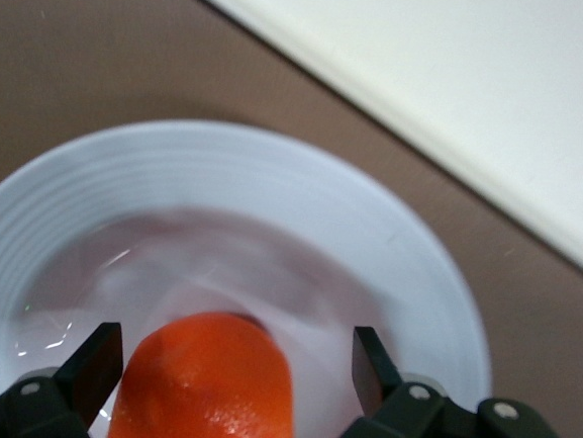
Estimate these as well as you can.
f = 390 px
Question: In the gripper's own frame, what is the left/right and up/down move toward the white-lavender plate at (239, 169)?
Answer: Right 0.2 cm / up 7.5 cm

Question: how far sideways is the orange from the tool tip
Answer: Left 0.9 cm

